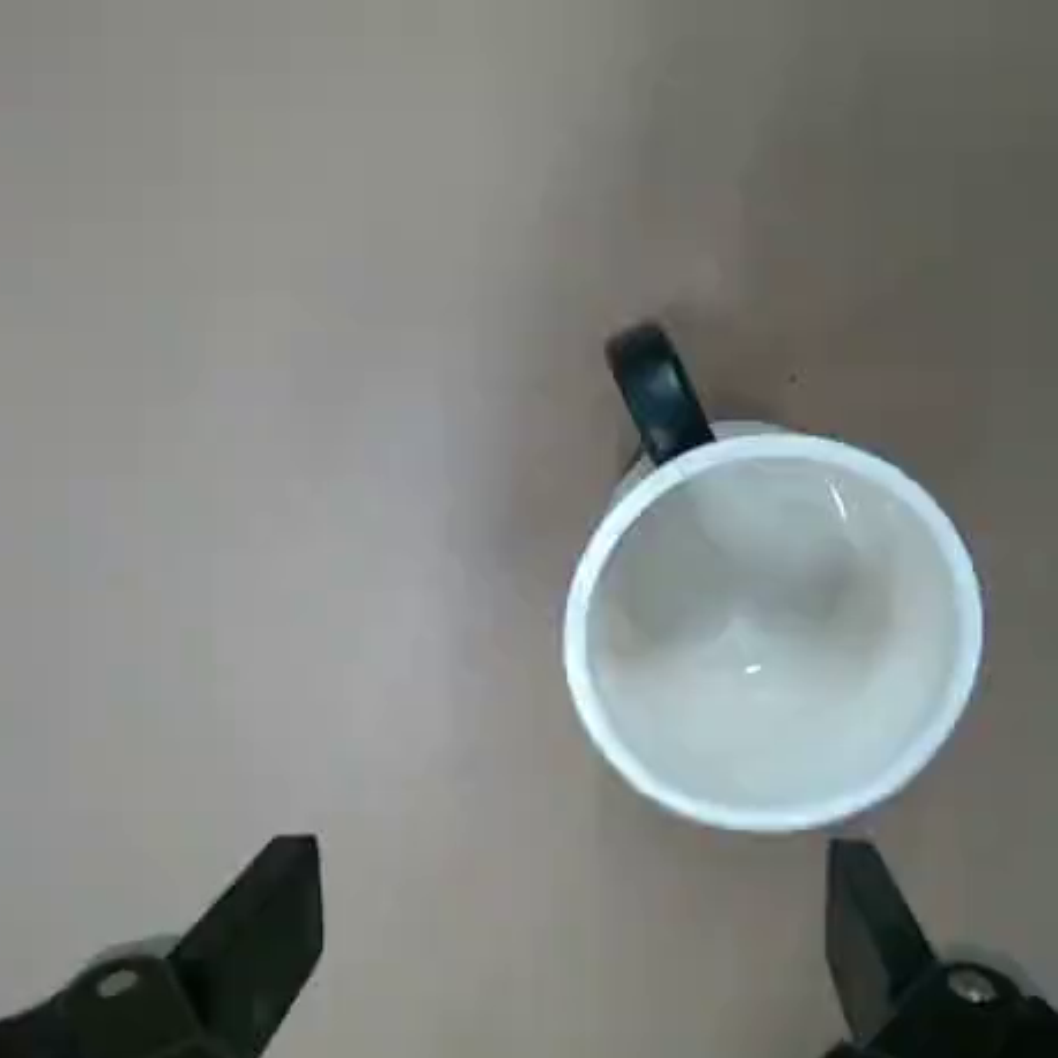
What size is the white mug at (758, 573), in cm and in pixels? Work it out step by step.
Actual size ~ 9.6 cm
Endpoints: (633, 785), (836, 442)
Apparent size = sqrt((836 - 633)**2 + (785 - 442)**2) = 399 px
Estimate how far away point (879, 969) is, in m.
0.107
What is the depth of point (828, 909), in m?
0.137
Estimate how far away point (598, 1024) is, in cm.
32.9
